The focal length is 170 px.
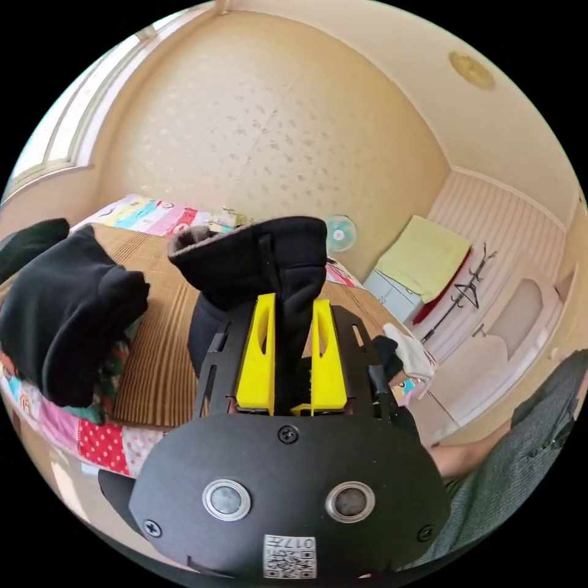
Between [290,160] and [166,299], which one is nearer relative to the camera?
[166,299]

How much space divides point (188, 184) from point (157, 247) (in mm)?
1184

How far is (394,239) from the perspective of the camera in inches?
103.47

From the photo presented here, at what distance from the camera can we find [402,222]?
96.72 inches

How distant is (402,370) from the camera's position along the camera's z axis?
818 mm

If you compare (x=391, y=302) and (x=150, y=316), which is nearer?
(x=150, y=316)

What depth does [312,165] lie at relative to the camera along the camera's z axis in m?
1.63

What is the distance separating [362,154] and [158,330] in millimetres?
2617

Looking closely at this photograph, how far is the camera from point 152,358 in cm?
34.9

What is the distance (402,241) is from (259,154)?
2.52 m

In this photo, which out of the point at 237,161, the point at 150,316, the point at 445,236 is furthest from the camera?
the point at 445,236

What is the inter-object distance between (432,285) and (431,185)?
1.91 meters

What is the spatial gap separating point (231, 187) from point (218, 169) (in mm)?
253

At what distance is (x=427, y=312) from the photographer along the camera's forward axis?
2.29 metres

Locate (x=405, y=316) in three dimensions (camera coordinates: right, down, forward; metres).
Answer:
(1.629, 0.227, 2.261)

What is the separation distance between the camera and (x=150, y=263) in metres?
0.62

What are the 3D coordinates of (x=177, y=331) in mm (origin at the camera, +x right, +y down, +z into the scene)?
(-369, 93, 457)

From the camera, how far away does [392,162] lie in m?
1.75

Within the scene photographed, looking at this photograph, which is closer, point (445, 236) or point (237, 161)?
point (237, 161)

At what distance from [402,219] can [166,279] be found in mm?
3245

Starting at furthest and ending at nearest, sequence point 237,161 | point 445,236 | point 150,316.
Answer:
point 445,236 → point 237,161 → point 150,316

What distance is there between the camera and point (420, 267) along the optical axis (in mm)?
2213

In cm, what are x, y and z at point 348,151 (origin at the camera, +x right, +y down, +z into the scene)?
(63.6, -182.4, 158.2)
